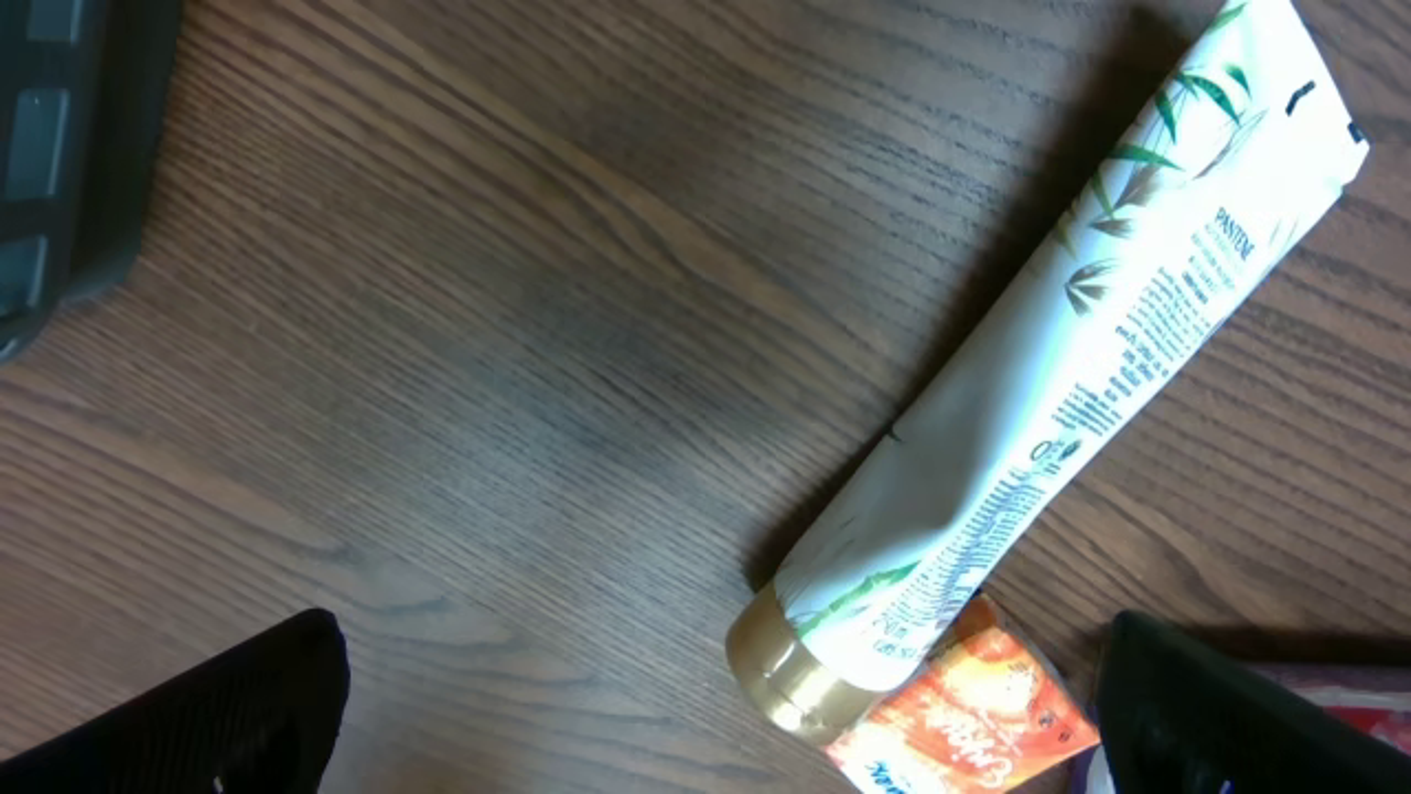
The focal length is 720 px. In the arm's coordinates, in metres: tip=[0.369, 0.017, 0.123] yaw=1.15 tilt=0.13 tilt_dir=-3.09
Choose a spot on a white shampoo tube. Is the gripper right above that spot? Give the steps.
White shampoo tube: at (1237, 157)
Where the gripper would land: (732, 368)
Error right in the picture ≈ 0.110 m
Error up in the picture ≈ 0.063 m
Picture right, in the arm's axes = (cos(yaw), sin(yaw)) = (cos(1.15), sin(1.15)) = (0.408, 0.913)
Picture up, in the arm's axes = (-sin(yaw), cos(yaw)) = (-0.913, 0.408)
Move = error right × picture right + error up × picture up = 0.110 × (0.408, 0.913) + 0.063 × (-0.913, 0.408) = (-0.013, 0.126) m
New position = tip + move = (0.369, 0.017) + (-0.013, 0.126) = (0.356, 0.143) m
Distance to move = √((-0.013)² + 0.126²) = 0.127 m
Lined up (within 0.02 m)? 0.127 ≥ 0.02, so no
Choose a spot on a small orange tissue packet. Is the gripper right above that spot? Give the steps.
Small orange tissue packet: at (982, 724)
Where the gripper would land: (732, 368)
Error right in the picture ≈ 0.082 m
Error up in the picture ≈ -0.107 m
Picture right, in the arm's axes = (cos(yaw), sin(yaw)) = (cos(1.15), sin(1.15)) = (0.408, 0.913)
Picture up, in the arm's axes = (-sin(yaw), cos(yaw)) = (-0.913, 0.408)
Move = error right × picture right + error up × picture up = 0.082 × (0.408, 0.913) + (-0.107) × (-0.913, 0.408) = (0.131, 0.031) m
New position = tip + move = (0.369, 0.017) + (0.131, 0.031) = (0.500, 0.048) m
Distance to move = √(0.131² + 0.031²) = 0.135 m
Lined up (within 0.02 m)? 0.135 ≥ 0.02, so no
